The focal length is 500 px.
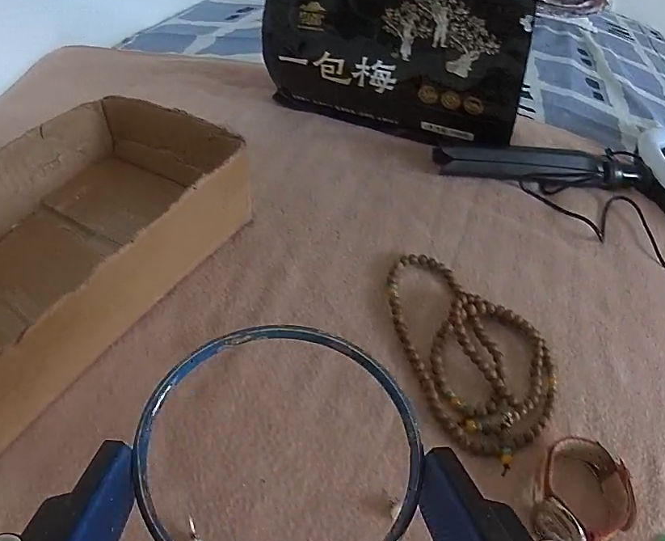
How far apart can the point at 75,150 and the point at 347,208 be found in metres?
0.226

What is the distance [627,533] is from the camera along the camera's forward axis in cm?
20.2

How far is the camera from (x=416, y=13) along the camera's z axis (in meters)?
0.367

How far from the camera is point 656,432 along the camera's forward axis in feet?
0.800

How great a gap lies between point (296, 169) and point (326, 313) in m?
0.152

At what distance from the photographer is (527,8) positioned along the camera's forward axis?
330 millimetres

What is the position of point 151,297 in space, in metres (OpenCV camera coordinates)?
(-0.105, 0.015, 0.277)

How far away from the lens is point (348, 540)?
201mm

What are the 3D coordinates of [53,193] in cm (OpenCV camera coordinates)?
(-22.3, -6.7, 35.5)

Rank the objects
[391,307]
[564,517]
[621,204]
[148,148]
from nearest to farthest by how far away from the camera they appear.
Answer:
[564,517], [391,307], [148,148], [621,204]

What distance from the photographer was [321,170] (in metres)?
0.396

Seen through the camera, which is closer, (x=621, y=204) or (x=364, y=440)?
(x=364, y=440)

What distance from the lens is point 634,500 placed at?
7.88 inches

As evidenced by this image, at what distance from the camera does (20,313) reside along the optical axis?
272 millimetres

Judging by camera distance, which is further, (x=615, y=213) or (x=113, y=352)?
(x=615, y=213)

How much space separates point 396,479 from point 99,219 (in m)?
0.266

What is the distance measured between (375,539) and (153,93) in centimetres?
47.4

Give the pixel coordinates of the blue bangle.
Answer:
(279,464)
